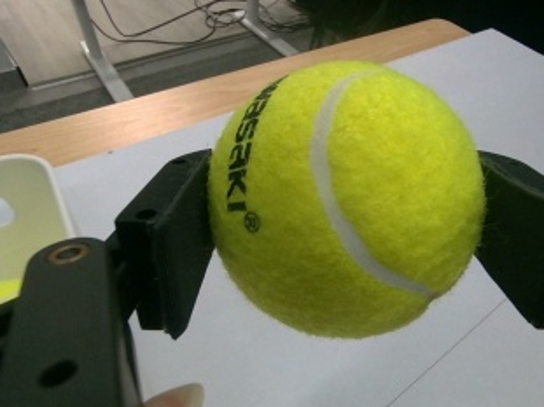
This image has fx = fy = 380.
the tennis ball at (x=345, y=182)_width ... 65 mm
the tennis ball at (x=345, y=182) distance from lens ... 74 mm
